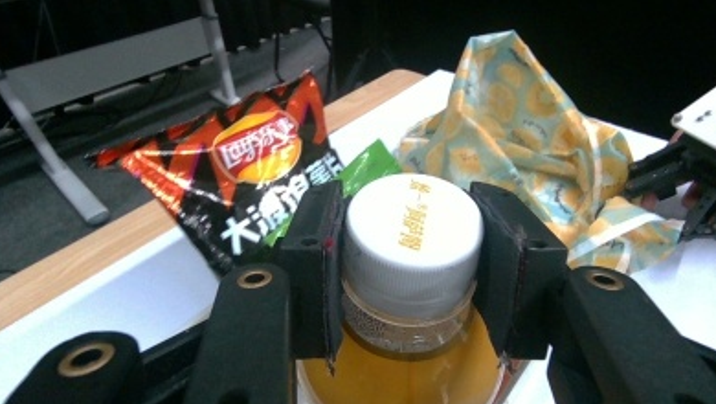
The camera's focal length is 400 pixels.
Operator: camera to the white cap at (412, 245) distance pls
Measure in mm. Digits only.
Robot: 84
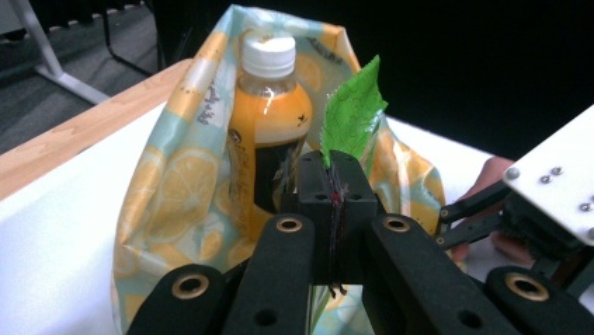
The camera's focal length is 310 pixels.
Operator: camera to point (363, 55) distance pls
Measure in mm. Digits only.
Robot: 1189
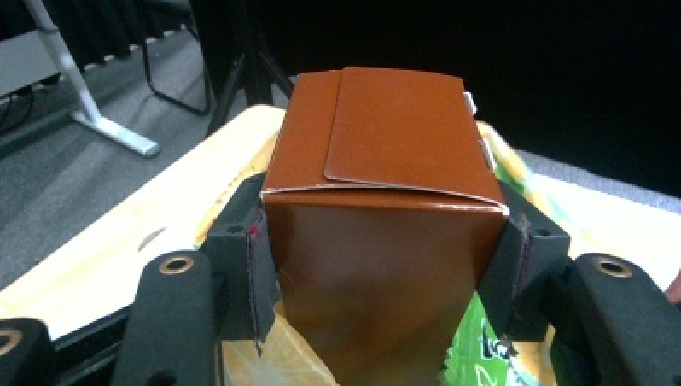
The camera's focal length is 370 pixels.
Operator: camera to the brown box at (384, 231) distance pls
Measure in mm. Digits only.
Robot: 83
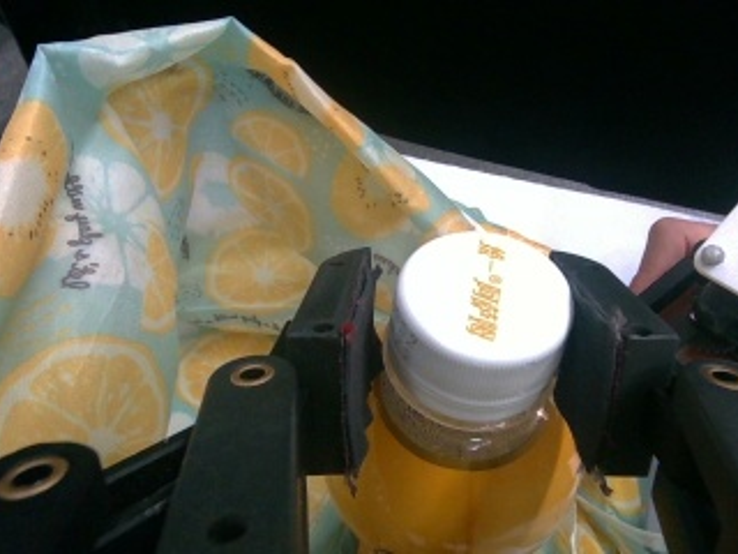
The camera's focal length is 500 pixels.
Operator: camera to the white cap at (483, 317) distance pls
Measure in mm. Digits only.
Robot: 84
